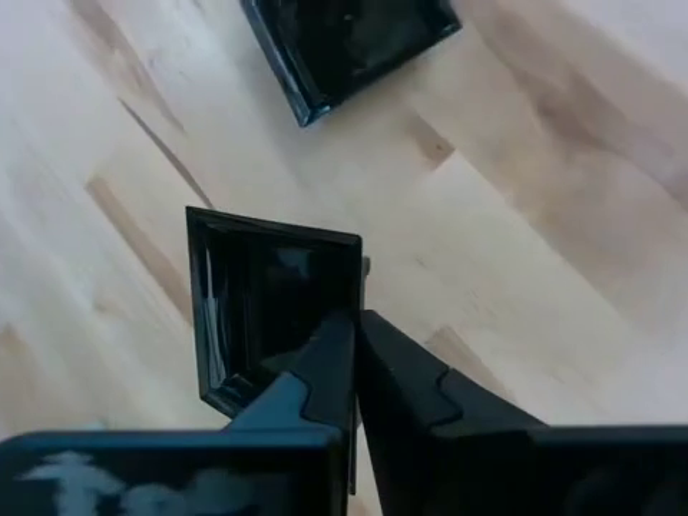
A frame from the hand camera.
The range from the camera to the spot at (x=525, y=33) is 0.158m.
The depth of the spot at (x=131, y=298) is 0.214m.
Measured from the camera, the spot at (x=132, y=78) is 0.205m away.
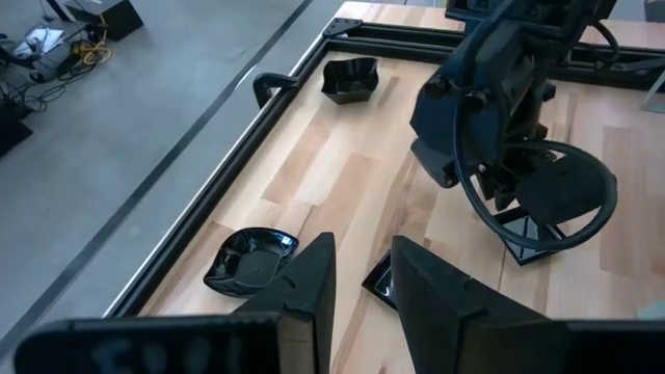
The range from the camera to the spot at (x=542, y=308) is 0.328m.
The depth of the spot at (x=223, y=243) is 0.396m.
Measured from the camera, the spot at (x=293, y=20) is 2.454m away.
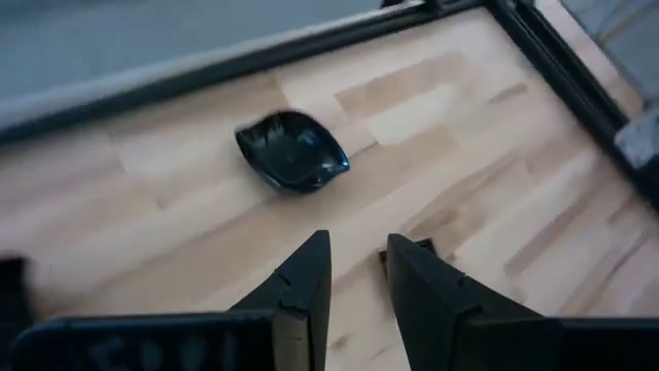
The range from the camera to the spot at (x=579, y=99) is 0.491m.
The depth of the spot at (x=359, y=165) is 0.363m.
Measured from the camera, the spot at (x=31, y=196) is 0.265m away.
